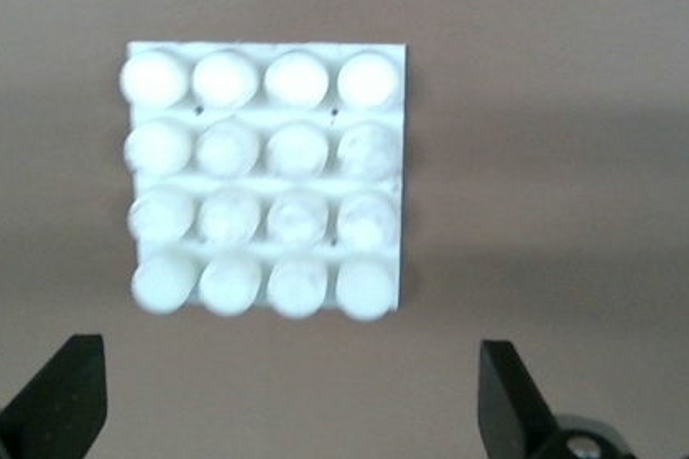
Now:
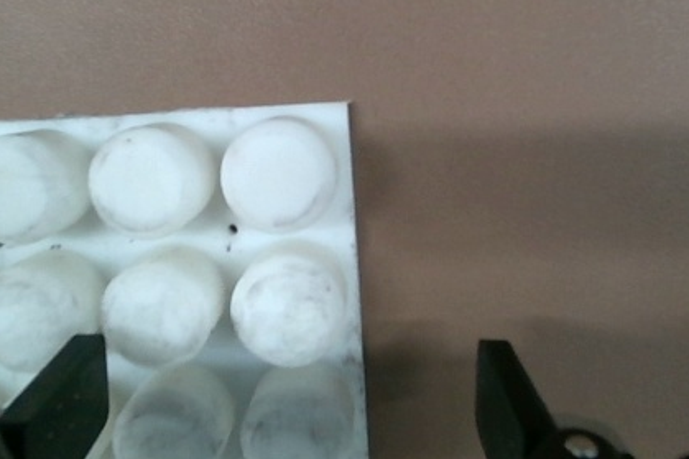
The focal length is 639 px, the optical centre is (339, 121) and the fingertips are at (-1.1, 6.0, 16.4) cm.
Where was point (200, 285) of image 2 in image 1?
[321, 140]
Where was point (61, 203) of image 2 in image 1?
[248, 90]
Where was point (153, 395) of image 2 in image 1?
[291, 196]
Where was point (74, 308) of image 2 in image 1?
[253, 148]
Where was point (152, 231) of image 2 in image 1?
[298, 108]
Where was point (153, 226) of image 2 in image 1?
[300, 106]
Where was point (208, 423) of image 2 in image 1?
[319, 213]
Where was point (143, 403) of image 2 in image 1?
[286, 200]
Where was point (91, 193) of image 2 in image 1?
[265, 87]
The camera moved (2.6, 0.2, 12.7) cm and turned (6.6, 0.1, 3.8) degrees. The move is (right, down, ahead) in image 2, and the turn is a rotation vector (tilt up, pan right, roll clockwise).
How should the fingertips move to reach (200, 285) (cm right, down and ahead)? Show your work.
Match in image 1: (321, 140)
Lens distortion: small
Corrected for the turn = (321, 140) rotated by (-6.6, -0.1, -3.8) degrees = (323, 215)
Parallax in x = 323 - 200 = 123 px
Pixels from centre = 323 - 339 = -16 px
Depth = (focal length · move right - pixels from centre · move ahead) / parallax = (639 · 2.6 - (-16) · 12.7) / 123 = (1661.4 - (-203.2)) / 123 = 1864.6 / 123 = 15.2 cm
Right of the camera = (x - centre x) · depth / focal length = (200 - 339) · 15.2 / 639 = -3.3 cm
Down from the camera = (y - centre y) · depth / focal length = (285 - 121) · 15.2 / 639 = 3.9 cm
Offset = (right, down, depth) - fingertips = (-3.3, 3.9, 15.2) - (-1.1, 6.0, 16.4) = (-2.2, -2.1, -1.2) cm
If I closed now, would that point be between the fingertips? no
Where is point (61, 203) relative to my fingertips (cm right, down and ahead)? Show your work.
Match in image 1: (248, 90)
Lens distortion: small
Corrected for the turn = (248, 90) rotated by (-6.6, -0.1, -3.8) degrees = (247, 170)
Parallax in x = 247 - 61 = 186 px
Pixels from centre = 247 - 339 = -92 px
Depth = (focal length · move right - pixels from centre · move ahead) / parallax = (639 · 2.6 - (-92) · 12.7) / 186 = (1661.4 - (-1168.4)) / 186 = 2829.8 / 186 = 15.2 cm
Right of the camera = (x - centre x) · depth / focal length = (61 - 339) · 15.2 / 639 = -6.6 cm
Down from the camera = (y - centre y) · depth / focal length = (203 - 121) · 15.2 / 639 = 2.0 cm
Offset = (right, down, depth) - fingertips = (-6.6, 2.0, 15.2) - (-1.1, 6.0, 16.4) = (-5.5, -4.0, -1.2) cm
If I closed now, would that point be between the fingertips? no
